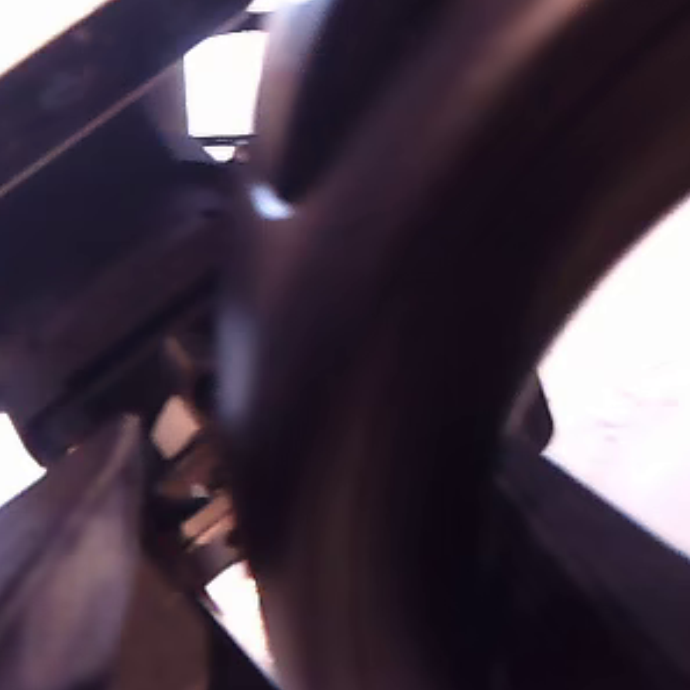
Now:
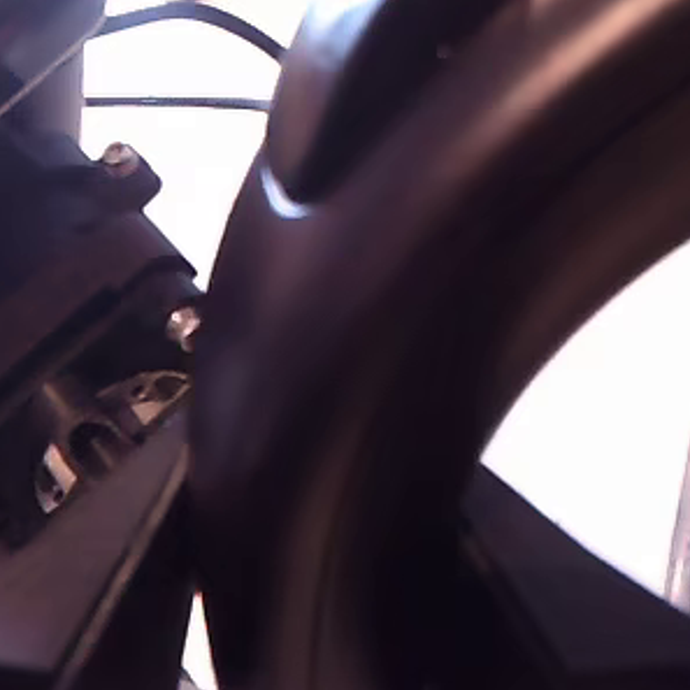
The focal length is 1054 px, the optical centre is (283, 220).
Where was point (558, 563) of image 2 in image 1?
on the gripper
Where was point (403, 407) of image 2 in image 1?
moved
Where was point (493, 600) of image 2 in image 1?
on the gripper
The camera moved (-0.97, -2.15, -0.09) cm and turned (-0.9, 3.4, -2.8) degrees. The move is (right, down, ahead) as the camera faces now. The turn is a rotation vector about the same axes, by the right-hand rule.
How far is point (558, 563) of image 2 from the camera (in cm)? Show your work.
In image 1: it moves with the camera, so can't triangulate
Estimated depth ≈ 9.2 cm
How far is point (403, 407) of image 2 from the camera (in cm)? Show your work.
In image 1: it moved, so can't triangulate
Estimated depth ≈ 8.9 cm
